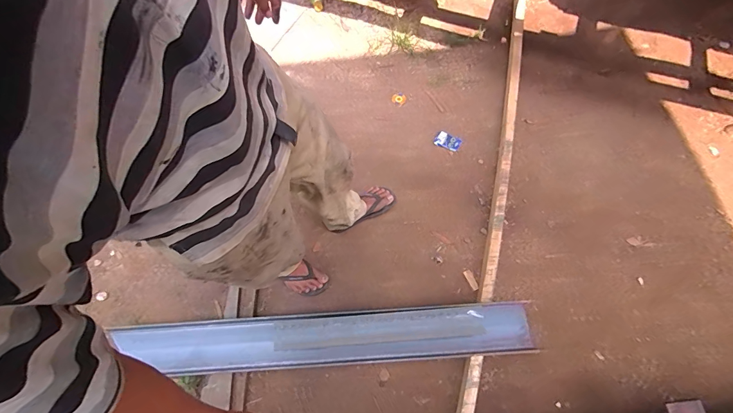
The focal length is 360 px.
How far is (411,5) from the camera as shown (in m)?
1.780

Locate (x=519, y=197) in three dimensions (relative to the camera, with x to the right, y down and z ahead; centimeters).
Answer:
(60.2, -3.7, 143.3)

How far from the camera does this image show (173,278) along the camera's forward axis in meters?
1.307

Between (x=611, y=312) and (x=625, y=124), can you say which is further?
(x=625, y=124)

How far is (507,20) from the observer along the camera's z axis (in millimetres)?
1759

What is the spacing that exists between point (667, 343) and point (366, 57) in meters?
1.588

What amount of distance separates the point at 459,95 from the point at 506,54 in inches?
12.42

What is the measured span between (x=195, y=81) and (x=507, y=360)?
48.71 inches

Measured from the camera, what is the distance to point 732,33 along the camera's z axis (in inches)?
67.54

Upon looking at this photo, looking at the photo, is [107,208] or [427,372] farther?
[427,372]

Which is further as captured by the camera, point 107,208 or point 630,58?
point 630,58

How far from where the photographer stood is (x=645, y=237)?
4.470 ft

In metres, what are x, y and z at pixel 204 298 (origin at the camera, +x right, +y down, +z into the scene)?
(-0.560, 0.320, 1.264)

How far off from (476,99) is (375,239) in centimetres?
78.2

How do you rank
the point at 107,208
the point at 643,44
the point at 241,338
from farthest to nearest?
the point at 643,44, the point at 241,338, the point at 107,208

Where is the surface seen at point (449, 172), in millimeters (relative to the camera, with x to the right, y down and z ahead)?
(332, -134, 1453)

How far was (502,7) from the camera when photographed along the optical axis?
1.802 m

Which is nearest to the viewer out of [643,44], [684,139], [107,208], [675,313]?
[107,208]

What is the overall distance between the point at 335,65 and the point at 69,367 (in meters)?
1.587

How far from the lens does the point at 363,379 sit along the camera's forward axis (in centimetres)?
116.9

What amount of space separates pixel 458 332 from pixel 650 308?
2.506 ft

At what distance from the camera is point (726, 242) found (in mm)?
1358

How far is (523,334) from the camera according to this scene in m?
1.124
